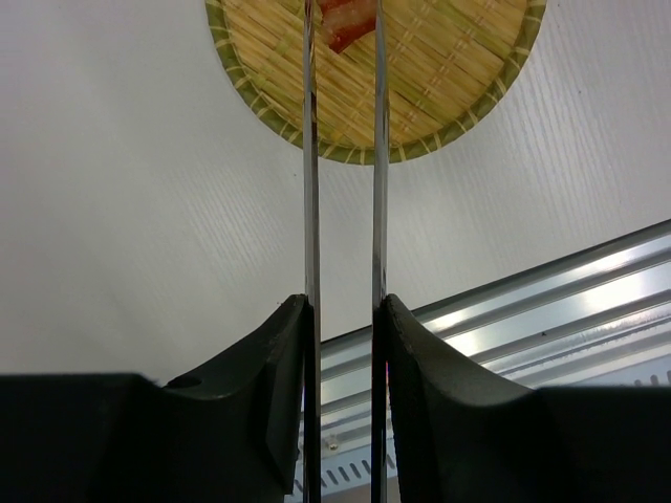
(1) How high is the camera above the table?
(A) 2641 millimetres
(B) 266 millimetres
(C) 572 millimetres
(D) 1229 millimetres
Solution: (B)
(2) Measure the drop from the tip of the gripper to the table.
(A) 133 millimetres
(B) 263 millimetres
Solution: (A)
